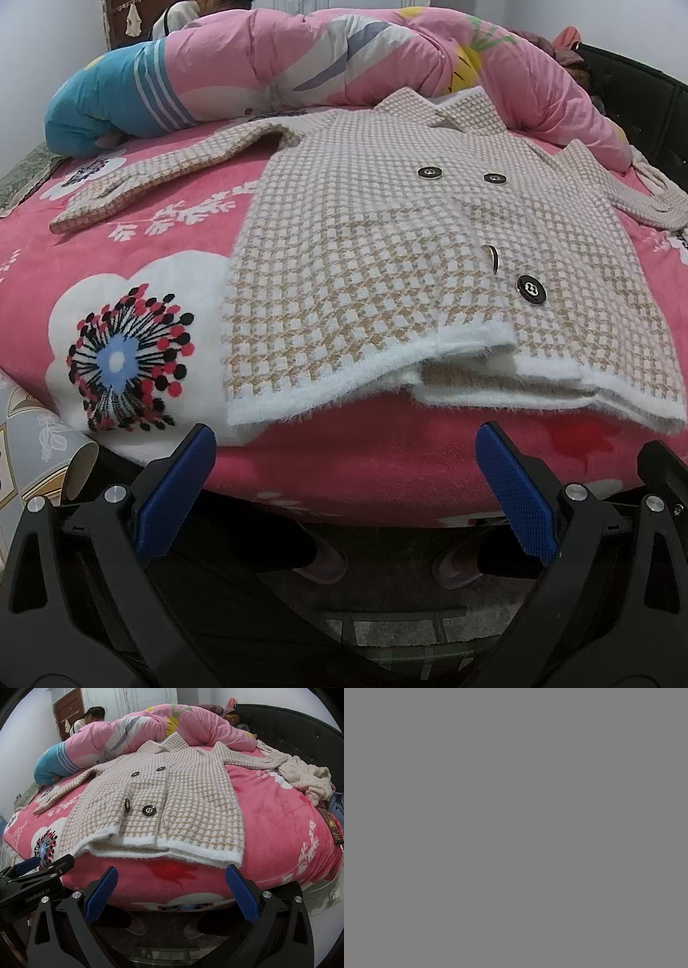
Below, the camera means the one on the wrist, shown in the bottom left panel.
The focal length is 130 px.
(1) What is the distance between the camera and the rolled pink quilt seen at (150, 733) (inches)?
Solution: 22.0 inches
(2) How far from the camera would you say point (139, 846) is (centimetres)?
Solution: 20.0 centimetres
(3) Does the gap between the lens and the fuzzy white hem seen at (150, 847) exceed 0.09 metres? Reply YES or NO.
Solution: YES
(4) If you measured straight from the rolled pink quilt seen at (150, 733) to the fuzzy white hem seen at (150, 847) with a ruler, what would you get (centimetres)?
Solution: 65.1 centimetres
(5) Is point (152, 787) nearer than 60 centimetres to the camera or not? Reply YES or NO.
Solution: YES
